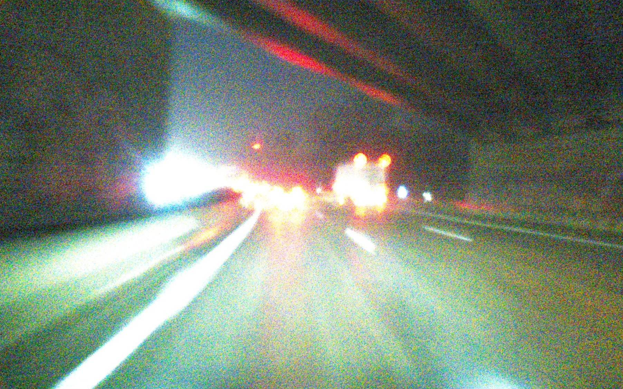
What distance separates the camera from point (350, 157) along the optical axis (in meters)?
50.0

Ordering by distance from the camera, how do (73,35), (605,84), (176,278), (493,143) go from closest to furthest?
(73,35), (176,278), (605,84), (493,143)

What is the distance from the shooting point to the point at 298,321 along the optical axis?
6.45 m

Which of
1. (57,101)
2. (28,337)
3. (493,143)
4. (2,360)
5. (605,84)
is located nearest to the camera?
(2,360)

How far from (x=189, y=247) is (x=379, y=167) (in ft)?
121

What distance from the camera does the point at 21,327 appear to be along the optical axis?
5.60 meters

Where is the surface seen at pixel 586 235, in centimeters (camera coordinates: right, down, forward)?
(929, 134, 1880)

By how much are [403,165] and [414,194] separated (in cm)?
1238

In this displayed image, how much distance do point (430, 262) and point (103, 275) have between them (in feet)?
22.3

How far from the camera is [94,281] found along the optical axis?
311 inches

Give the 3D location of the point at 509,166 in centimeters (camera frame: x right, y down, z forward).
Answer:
(1243, -165, 3482)

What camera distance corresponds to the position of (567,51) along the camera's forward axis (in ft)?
49.4

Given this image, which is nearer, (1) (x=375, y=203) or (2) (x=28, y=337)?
(2) (x=28, y=337)

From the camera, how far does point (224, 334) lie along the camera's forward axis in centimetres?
589

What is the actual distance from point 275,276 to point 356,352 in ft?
15.0

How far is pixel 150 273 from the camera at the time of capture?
11050mm

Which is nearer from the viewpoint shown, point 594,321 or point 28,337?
point 28,337

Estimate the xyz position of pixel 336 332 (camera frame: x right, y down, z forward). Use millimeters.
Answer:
(265, 1420, 6021)

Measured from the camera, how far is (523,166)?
33258 mm

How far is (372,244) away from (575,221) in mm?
15641

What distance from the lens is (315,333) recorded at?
6102mm

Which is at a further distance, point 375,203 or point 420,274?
point 375,203

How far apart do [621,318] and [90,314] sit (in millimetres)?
6599
